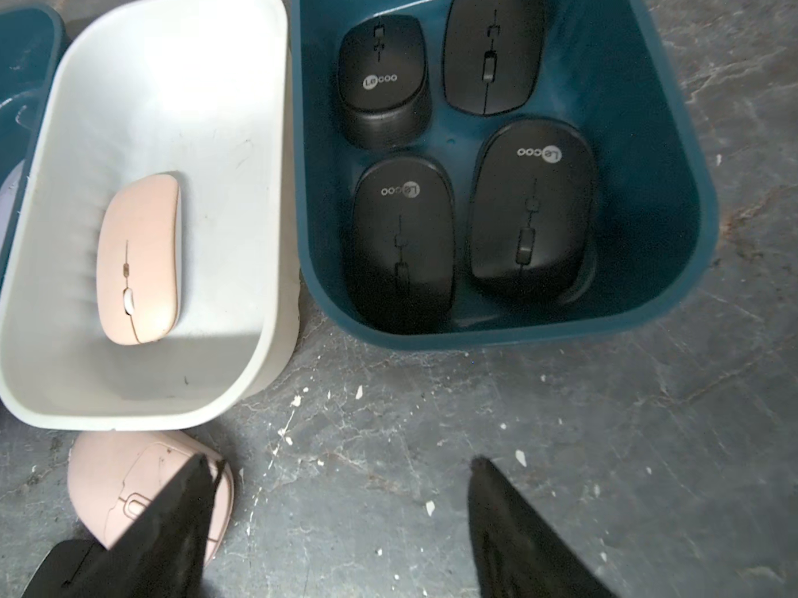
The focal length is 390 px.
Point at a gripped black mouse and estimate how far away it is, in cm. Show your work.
Position in the image: (534, 170)
Edges: (517, 297), (545, 119)
Size in the image = √((545 − 517)² + (297 − 119)²) = 180 px
Physical size ≈ 8.8 cm
Depth = focal length × physical size / size in the image = 390 × 8.8 / 180 = 19.1 cm
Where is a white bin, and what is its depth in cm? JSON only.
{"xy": [171, 96], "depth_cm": 29.5}
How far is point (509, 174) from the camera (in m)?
0.199
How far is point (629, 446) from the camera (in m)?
0.181
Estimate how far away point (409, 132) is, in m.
0.235
